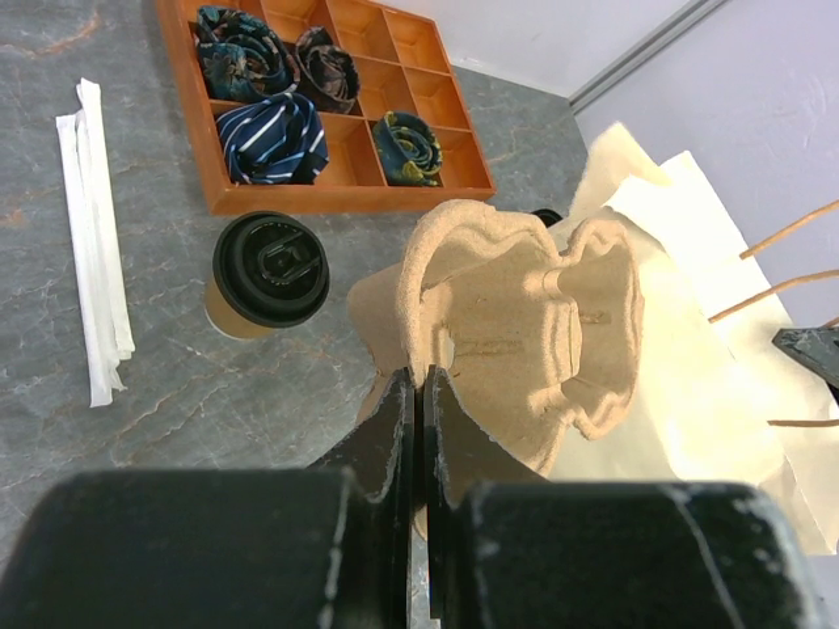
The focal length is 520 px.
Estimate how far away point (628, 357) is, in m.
0.269
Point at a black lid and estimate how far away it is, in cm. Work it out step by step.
Position in the image: (269, 258)
Edge pixels: (214, 269), (328, 269)
Span in pixels = 328 − 214 = 114 px
Real span ≈ 8.1 cm
Distance = focal length × real span ÷ span in pixels = 520 × 8.1 ÷ 114 = 36.9 cm
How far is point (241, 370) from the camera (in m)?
0.440
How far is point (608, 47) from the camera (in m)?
0.858
